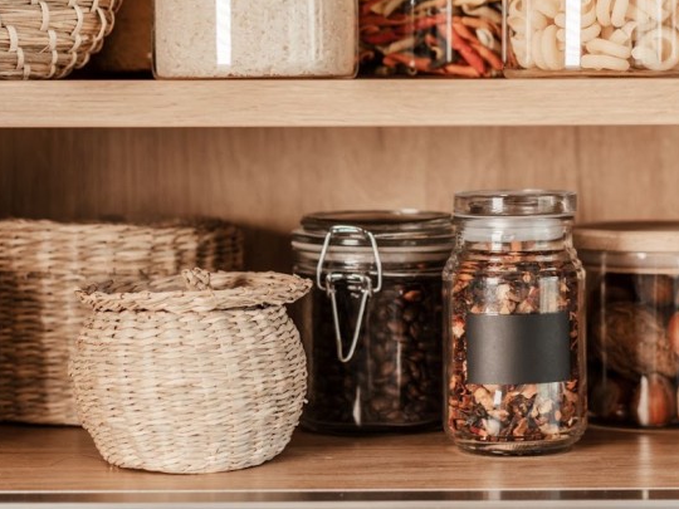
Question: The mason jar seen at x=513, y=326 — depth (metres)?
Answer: Roughly 1.04 meters from the viewpoint.

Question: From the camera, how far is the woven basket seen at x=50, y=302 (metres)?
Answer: 1.13 meters from the camera.

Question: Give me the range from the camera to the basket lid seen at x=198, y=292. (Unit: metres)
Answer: Depth: 1.05 meters.

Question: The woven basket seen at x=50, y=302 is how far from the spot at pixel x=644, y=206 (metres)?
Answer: roughly 0.33 meters

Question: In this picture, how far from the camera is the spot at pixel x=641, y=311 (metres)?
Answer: Its depth is about 1.12 meters.

